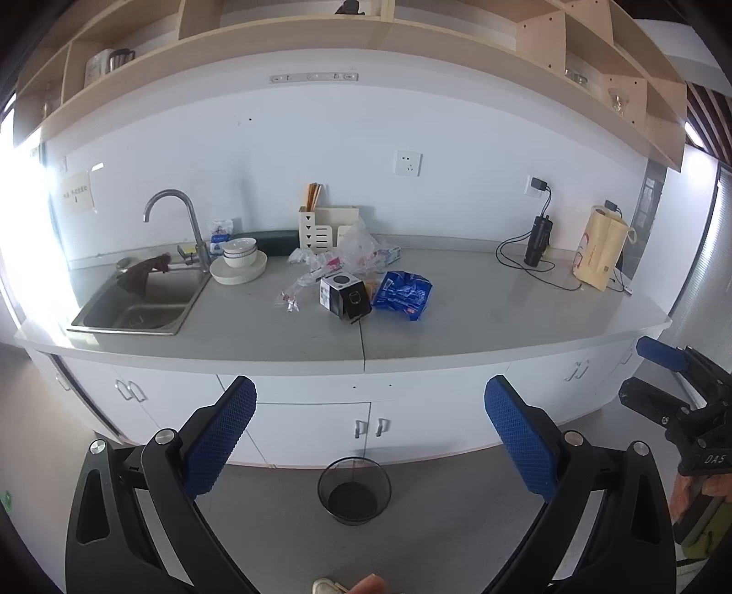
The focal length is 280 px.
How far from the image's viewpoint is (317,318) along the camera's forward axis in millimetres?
726

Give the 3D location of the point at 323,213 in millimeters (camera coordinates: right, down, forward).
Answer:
(-169, -316, 959)

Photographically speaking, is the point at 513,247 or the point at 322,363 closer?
the point at 322,363

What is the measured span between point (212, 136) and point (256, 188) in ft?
0.908

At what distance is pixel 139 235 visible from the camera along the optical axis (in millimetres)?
921

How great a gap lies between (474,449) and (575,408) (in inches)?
24.15

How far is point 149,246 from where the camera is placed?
3.158 feet

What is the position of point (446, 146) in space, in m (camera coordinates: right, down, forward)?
(0.280, -0.572, 0.899)

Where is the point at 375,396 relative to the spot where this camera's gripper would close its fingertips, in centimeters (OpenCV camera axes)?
(1.4, 22.6, 61.6)

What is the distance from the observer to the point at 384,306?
0.742 metres

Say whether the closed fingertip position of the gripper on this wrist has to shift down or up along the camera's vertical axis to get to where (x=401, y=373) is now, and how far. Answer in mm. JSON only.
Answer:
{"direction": "down", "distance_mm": 147}

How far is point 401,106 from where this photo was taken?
31.37 inches

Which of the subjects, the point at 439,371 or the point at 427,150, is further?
the point at 427,150

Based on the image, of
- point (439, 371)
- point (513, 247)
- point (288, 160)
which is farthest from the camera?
point (513, 247)

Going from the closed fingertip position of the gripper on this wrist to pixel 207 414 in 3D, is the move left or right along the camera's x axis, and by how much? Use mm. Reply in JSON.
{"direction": "left", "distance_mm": 56}

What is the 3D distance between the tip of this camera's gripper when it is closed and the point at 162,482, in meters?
0.101

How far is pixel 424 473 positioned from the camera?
1088 mm

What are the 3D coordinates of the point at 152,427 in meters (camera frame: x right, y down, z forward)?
(-0.902, 0.521, 0.809)

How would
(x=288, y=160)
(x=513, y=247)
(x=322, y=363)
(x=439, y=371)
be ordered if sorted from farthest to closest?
1. (x=513, y=247)
2. (x=288, y=160)
3. (x=439, y=371)
4. (x=322, y=363)

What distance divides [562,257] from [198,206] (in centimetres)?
172.4

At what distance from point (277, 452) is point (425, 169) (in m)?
1.211

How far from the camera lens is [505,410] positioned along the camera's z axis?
0.093 m

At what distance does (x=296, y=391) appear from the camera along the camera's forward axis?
2.283ft

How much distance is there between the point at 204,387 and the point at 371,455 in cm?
69.8

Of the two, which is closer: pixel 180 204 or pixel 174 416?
pixel 174 416

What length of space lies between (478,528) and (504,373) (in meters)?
0.760

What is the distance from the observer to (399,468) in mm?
1107
